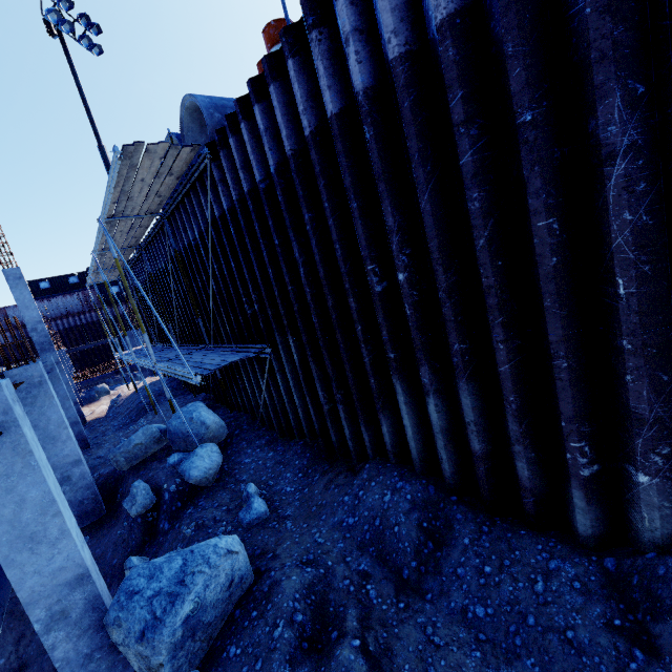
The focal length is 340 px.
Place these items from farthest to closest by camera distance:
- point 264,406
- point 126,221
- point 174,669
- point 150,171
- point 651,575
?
point 126,221, point 264,406, point 150,171, point 174,669, point 651,575

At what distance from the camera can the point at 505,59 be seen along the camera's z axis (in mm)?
2555

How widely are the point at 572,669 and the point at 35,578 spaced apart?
536cm

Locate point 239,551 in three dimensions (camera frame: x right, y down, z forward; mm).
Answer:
(-1257, 2822, 4395)

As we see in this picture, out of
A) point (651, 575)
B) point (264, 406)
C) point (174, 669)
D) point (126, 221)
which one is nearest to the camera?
point (651, 575)

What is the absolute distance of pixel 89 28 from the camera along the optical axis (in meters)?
16.1

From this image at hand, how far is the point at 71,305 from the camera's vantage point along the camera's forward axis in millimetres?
37156

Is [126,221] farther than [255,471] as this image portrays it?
Yes

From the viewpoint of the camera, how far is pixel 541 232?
8.96 ft

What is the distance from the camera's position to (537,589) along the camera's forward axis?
320 centimetres

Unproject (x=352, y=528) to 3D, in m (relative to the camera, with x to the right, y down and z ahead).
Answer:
(0.23, 2.70, 4.71)

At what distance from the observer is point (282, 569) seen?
14.3 ft

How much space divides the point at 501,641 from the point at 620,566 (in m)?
1.25

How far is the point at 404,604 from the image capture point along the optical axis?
3705 millimetres

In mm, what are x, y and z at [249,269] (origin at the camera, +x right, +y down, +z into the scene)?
(-1781, -1370, 6906)

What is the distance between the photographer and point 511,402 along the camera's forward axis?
11.1ft

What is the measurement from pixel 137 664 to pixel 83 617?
3.18ft

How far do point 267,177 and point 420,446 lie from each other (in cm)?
480

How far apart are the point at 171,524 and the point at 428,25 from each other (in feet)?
28.3

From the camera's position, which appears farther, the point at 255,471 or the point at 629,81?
the point at 255,471

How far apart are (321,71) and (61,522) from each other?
6.02 m

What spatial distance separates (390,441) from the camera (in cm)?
512

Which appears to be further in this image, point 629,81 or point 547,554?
point 547,554
